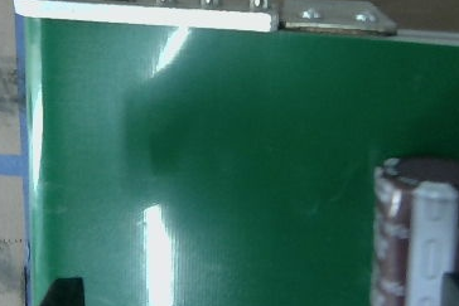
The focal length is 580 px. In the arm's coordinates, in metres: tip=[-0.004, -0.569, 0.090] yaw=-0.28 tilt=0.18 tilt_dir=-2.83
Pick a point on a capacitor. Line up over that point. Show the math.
Capacitor: pixel (431, 200)
Going straight down, the gripper lands at: (264, 243)
Gap right in the picture ≈ 0.046 m
Gap up in the picture ≈ 0.026 m
Picture right, in the arm's axes = (cos(yaw), sin(yaw)) = (cos(-0.28), sin(-0.28)) = (0.961, -0.276)
Picture up, in the arm's axes = (-sin(yaw), cos(yaw)) = (0.276, 0.961)
Move = gap right × picture right + gap up × picture up = 0.046 × (0.961, -0.276) + 0.026 × (0.276, 0.961) = (0.051, 0.012) m
Goal = tip + move = (-0.004, -0.569) + (0.051, 0.012) = (0.047, -0.557) m
Distance to move = √(0.051² + 0.012²) = 0.052 m
Lined up to begin with (within 0.02 m)? 0.052 ≥ 0.02, so no
